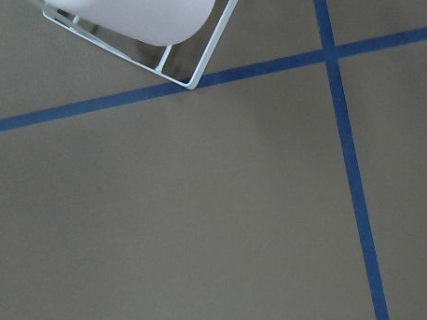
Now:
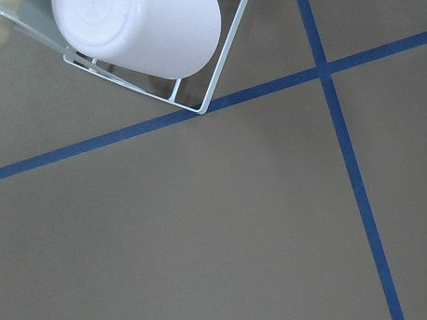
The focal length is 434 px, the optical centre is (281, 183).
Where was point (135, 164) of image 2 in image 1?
[113, 138]
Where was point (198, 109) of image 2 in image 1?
[186, 83]
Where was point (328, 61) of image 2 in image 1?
[337, 44]
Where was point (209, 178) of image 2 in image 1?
[193, 161]
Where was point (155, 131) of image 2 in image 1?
[138, 103]
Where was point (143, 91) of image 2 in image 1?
[127, 58]
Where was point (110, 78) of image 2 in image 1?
[91, 40]
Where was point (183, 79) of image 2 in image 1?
[173, 48]
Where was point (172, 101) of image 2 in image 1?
[158, 71]
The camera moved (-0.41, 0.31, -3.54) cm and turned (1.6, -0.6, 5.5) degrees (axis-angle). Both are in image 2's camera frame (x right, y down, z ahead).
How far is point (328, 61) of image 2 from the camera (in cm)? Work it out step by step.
Match in image 1: (337, 44)
Lens distortion: small
With the camera's turn undone = (337, 44) rotated by (-1.6, 0.6, -5.5) degrees = (328, 52)
Parallax in y = 52 − 61 = -9 px, too small to triangulate
Depth ≈ 37.5 cm
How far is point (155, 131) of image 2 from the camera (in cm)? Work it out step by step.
Match in image 1: (138, 103)
Lens distortion: small
With the camera's turn undone = (138, 103) rotated by (-1.6, 0.6, -5.5) degrees = (137, 129)
Parallax in x = 137 − 155 = -18 px
Pixels from centre = 137 − 281 = -144 px
Depth = (focal length × move right − pixels from centre × move ahead) / parallax = (434 × (-0.41) − (-144) × (-3.54)) / (-18) = (-177.94 − 509.76) / (-18) = -687.7 / (-18) = 38.2 cm
